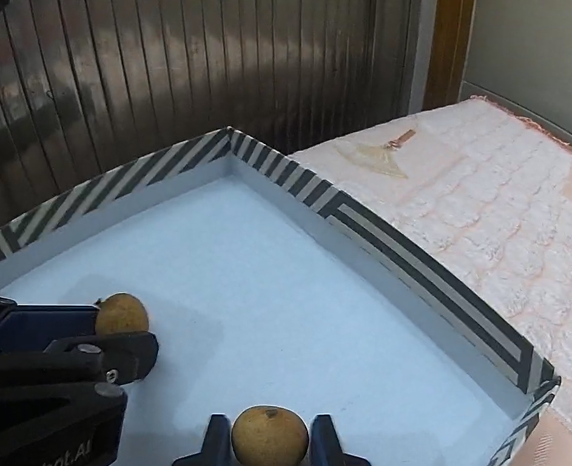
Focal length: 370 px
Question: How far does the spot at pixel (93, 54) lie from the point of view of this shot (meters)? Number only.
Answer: 0.266

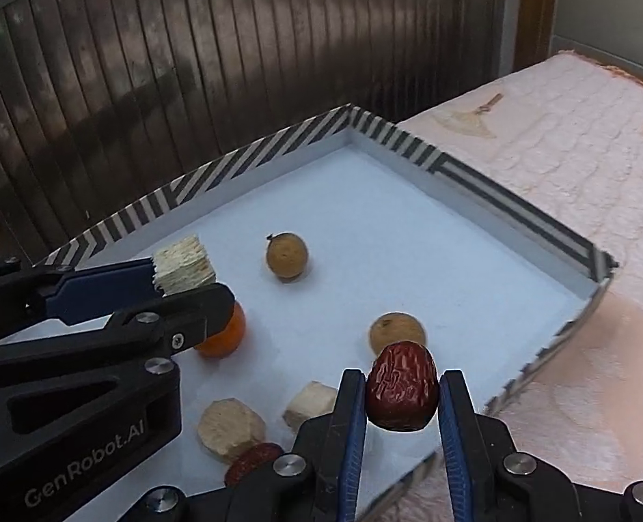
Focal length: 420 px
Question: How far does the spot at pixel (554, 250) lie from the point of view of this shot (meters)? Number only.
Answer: 0.201

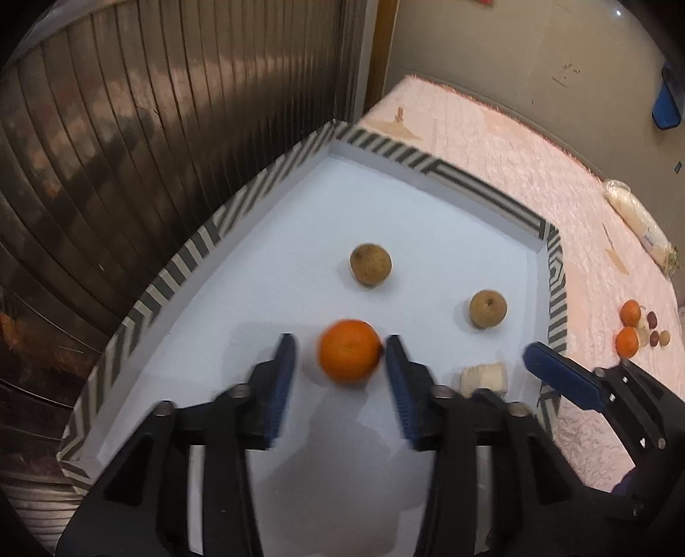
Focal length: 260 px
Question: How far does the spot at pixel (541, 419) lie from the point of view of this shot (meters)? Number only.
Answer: 0.100

